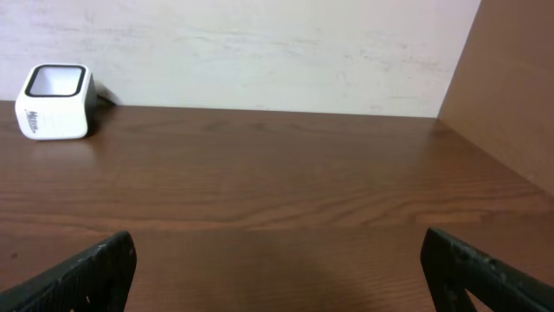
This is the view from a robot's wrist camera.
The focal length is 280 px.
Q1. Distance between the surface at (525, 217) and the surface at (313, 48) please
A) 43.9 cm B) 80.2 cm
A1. A

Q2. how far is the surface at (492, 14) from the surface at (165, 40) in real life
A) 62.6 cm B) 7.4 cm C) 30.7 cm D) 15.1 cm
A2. A

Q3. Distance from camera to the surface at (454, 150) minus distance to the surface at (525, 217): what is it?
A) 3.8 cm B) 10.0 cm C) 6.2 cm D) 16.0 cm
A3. D

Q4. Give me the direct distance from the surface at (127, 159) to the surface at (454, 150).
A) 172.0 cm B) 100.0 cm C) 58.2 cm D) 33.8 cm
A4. C

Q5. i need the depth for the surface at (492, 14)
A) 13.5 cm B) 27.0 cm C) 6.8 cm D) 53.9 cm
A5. D

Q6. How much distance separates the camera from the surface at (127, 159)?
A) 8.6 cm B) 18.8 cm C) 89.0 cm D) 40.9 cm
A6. D

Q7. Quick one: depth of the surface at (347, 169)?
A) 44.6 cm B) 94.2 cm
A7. A

